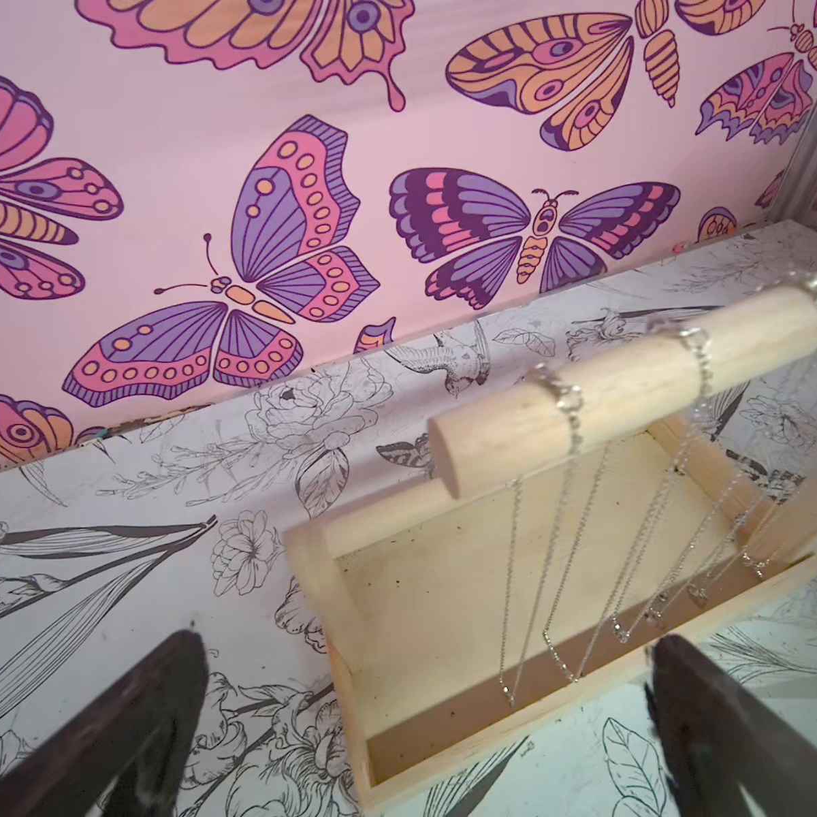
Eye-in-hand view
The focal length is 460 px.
teleop check: sideways distance from claw to the round dowel crossbar at (630, 374)?
(A) 4.5 centimetres to the right
(B) 4.5 centimetres to the left

A

From the tips of the fingers, how far forward along the approach axis is the round dowel crossbar at (630, 374)?
(A) 6.2 centimetres
(B) 12.3 centimetres
(C) 1.5 centimetres
(D) 3.1 centimetres

D

To aim at the round dowel crossbar at (630, 374), must I shift up or down in what my camera sees?
(A) down
(B) up

B

